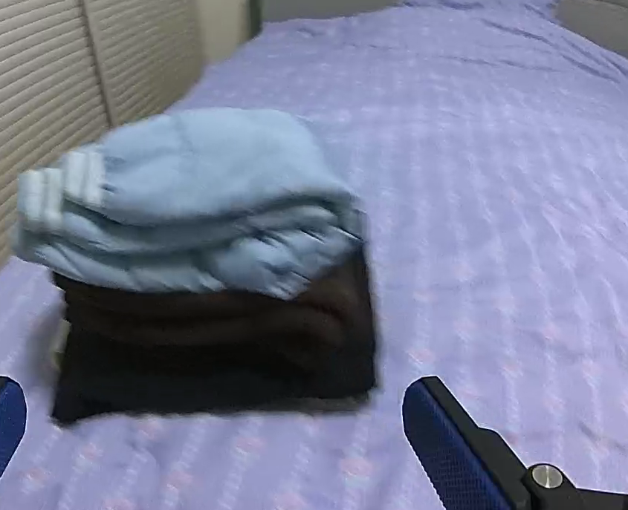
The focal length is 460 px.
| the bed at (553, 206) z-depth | 648 mm |
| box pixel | no box in this image |
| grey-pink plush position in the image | not in frame |
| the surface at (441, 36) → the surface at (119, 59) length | 1284 mm |
